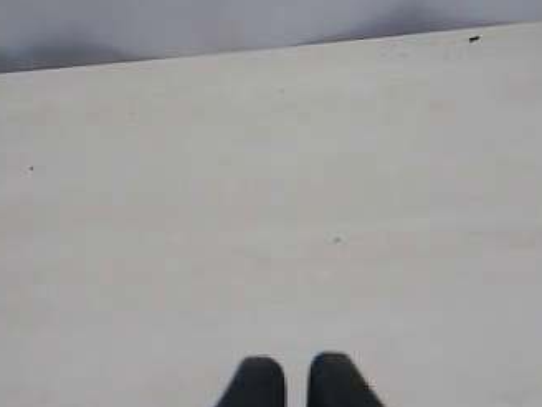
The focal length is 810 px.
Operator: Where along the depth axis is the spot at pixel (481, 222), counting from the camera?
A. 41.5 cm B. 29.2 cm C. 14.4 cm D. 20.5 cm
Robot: A
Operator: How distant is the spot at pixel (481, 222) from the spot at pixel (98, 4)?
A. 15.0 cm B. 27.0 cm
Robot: B
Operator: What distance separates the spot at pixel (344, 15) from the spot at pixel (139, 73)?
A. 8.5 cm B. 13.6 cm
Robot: B
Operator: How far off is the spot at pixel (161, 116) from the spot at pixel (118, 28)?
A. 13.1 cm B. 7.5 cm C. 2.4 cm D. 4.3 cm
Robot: B
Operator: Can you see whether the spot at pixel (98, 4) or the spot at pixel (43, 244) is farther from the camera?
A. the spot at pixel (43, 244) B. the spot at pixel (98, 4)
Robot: B
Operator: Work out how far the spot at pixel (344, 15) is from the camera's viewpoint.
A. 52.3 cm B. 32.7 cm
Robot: A
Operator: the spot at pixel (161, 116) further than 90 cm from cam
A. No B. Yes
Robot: A
